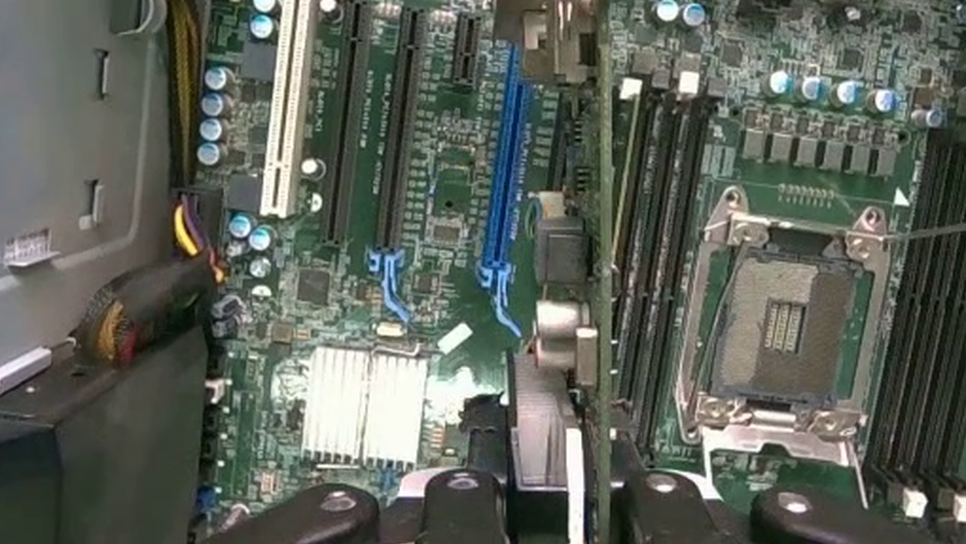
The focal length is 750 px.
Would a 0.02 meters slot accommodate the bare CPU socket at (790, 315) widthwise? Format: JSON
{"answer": false}
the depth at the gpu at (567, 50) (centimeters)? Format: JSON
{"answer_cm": 11.8}
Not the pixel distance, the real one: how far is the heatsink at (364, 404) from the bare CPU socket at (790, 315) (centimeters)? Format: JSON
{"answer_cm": 16.9}
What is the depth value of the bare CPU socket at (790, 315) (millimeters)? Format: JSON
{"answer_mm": 291}
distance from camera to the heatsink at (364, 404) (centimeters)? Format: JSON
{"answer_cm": 28.5}
